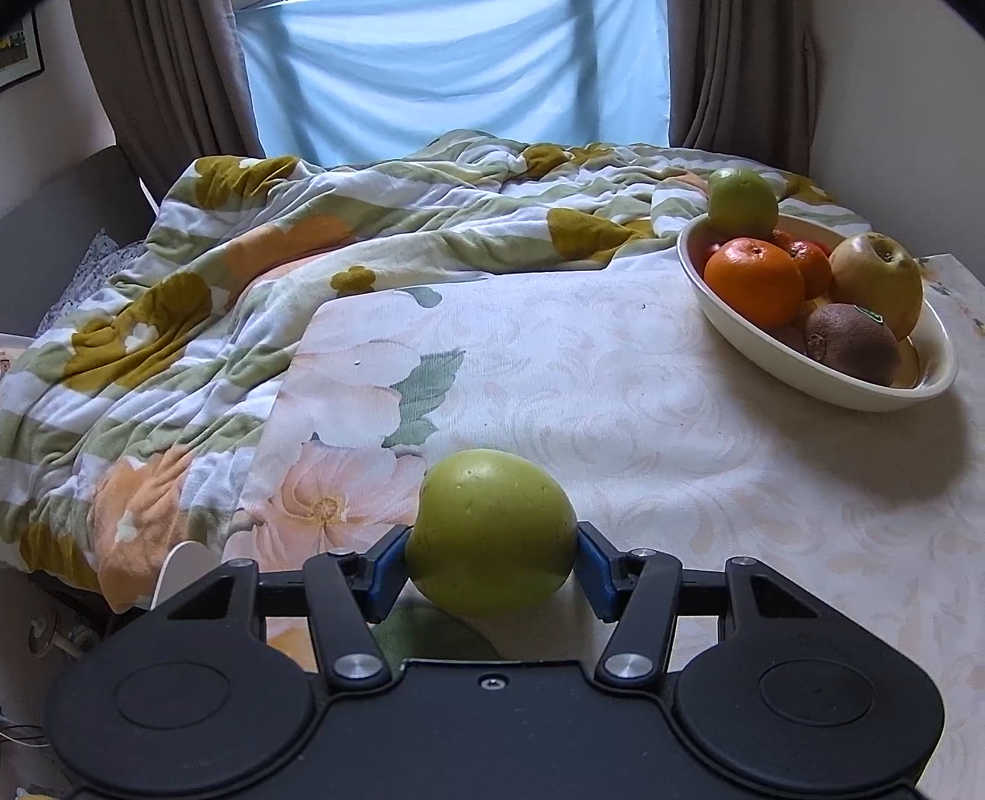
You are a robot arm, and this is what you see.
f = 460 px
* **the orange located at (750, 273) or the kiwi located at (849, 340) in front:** kiwi
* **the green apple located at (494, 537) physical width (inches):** 1.8
